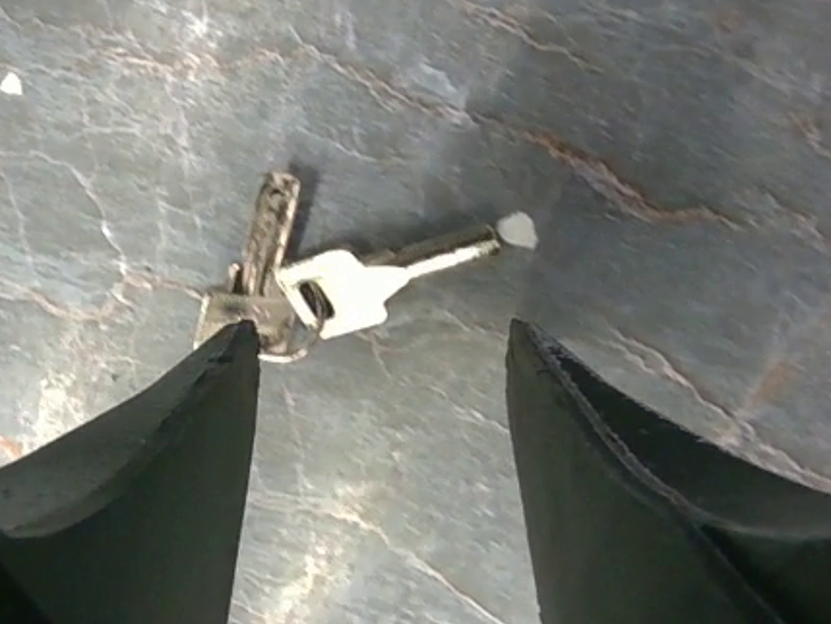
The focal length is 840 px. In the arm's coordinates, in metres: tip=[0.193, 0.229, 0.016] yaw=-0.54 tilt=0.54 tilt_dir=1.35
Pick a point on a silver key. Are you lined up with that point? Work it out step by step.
Silver key: pixel (252, 303)
Spot straight below the gripper: (393, 313)
Gap right in the picture ~ -0.027 m
Gap up in the picture ~ 0.002 m
Picture right, in the arm's axes = (cos(yaw), sin(yaw)) = (cos(-0.54), sin(-0.54)) = (0.858, -0.514)
Picture up, in the arm's axes = (-sin(yaw), cos(yaw)) = (0.514, 0.858)
Move = gap right * picture right + gap up * picture up = -0.027 * (0.858, -0.514) + 0.002 * (0.514, 0.858) = (-0.022, 0.016) m
New position = tip + move = (0.193, 0.229) + (-0.022, 0.016) = (0.171, 0.245) m
Length of the move = sqrt((-0.022)**2 + 0.016**2) = 0.027 m
Lined up (within 0.02 m)? 0.027 >= 0.02, so no
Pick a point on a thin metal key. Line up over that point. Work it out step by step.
Thin metal key: pixel (339, 287)
Spot straight below the gripper: (393, 313)
Gap right in the picture ~ -0.009 m
Gap up in the picture ~ 0.007 m
Picture right, in the arm's axes = (cos(yaw), sin(yaw)) = (cos(-0.54), sin(-0.54)) = (0.858, -0.514)
Picture up, in the arm's axes = (-sin(yaw), cos(yaw)) = (0.514, 0.858)
Move = gap right * picture right + gap up * picture up = -0.009 * (0.858, -0.514) + 0.007 * (0.514, 0.858) = (-0.004, 0.011) m
New position = tip + move = (0.193, 0.229) + (-0.004, 0.011) = (0.189, 0.240) m
Length of the move = sqrt((-0.004)**2 + 0.011**2) = 0.012 m
Lined up before moving (within 0.02 m)? 0.012 < 0.02, so yes
